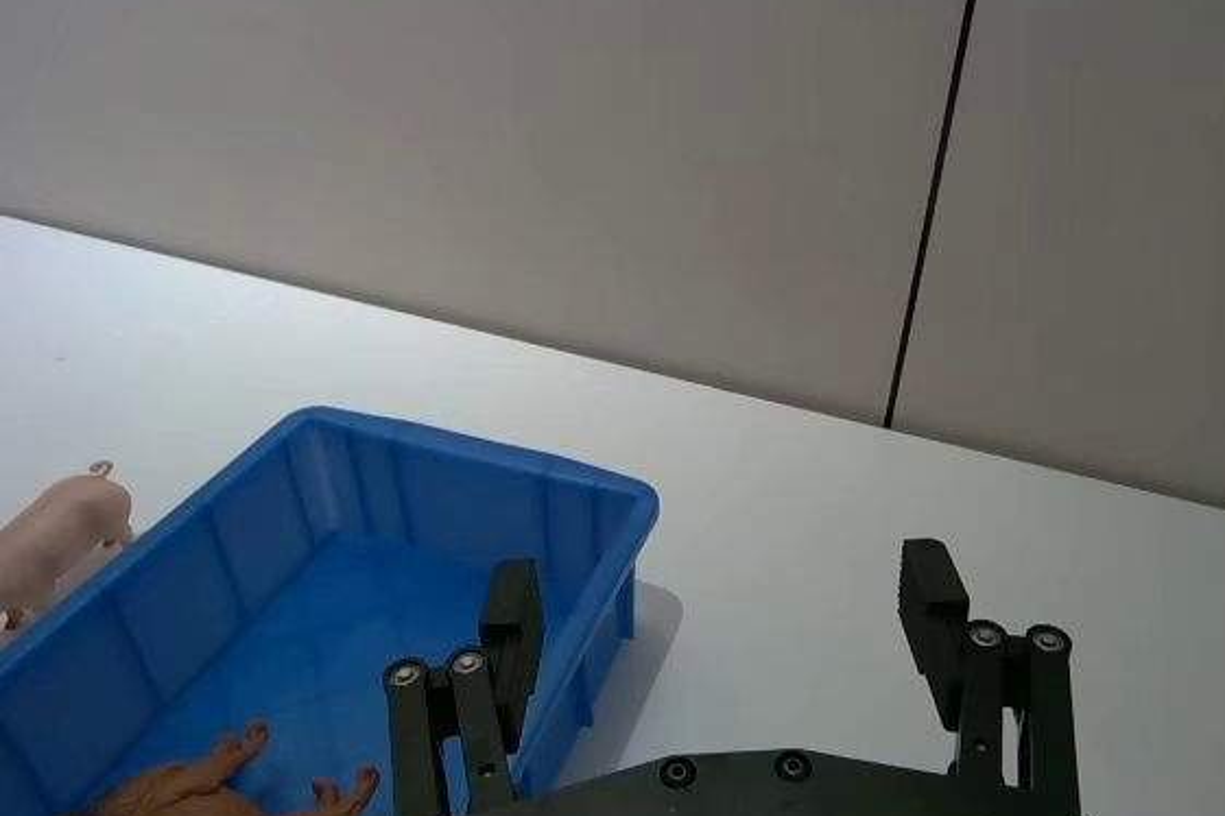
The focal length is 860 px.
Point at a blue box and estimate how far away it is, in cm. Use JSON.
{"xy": [337, 555], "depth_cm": 40.3}
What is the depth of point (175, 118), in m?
0.60
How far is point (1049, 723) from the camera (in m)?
0.14
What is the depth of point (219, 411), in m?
0.51
